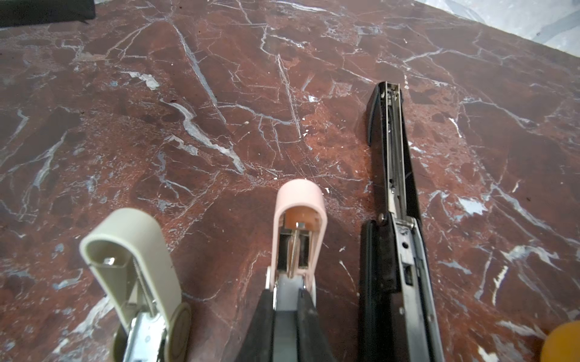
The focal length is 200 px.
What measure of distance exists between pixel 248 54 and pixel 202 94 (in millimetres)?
91

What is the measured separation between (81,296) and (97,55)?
0.27 meters

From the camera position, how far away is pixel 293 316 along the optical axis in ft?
0.27

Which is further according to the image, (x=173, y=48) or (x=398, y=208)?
(x=173, y=48)

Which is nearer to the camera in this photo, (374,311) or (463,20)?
(374,311)

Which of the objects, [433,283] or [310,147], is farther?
[310,147]

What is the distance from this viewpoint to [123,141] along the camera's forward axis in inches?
7.33

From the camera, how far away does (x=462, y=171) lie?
187 mm

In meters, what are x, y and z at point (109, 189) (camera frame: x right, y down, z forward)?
(-0.137, 0.005, 0.162)

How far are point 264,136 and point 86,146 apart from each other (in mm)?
157

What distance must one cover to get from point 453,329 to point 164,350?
163 millimetres

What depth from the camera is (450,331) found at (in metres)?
0.12

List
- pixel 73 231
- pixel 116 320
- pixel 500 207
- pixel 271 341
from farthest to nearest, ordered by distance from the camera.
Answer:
pixel 500 207
pixel 73 231
pixel 116 320
pixel 271 341

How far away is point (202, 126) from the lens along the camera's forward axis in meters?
0.20

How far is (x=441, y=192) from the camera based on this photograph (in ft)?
0.57

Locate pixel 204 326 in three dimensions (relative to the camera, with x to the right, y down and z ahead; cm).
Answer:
(-4.6, 8.0, 12.1)

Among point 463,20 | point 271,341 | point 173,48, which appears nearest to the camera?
point 271,341

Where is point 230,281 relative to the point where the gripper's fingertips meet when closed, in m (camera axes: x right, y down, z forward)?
(-0.033, 0.010, 0.039)

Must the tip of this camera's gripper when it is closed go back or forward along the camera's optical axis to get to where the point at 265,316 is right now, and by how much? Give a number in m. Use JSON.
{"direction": "back", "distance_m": 0.019}

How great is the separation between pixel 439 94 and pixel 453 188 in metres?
0.13

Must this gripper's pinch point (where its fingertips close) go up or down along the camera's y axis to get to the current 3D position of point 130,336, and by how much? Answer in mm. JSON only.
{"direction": "down", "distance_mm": 20}

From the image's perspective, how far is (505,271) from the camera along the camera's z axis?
14.4 cm

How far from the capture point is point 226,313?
0.407ft

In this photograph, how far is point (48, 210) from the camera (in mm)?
151

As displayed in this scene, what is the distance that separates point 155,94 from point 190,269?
0.18 m

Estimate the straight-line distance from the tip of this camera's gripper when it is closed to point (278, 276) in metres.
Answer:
0.009

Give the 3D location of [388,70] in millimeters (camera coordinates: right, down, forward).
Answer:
(137, -136, 264)
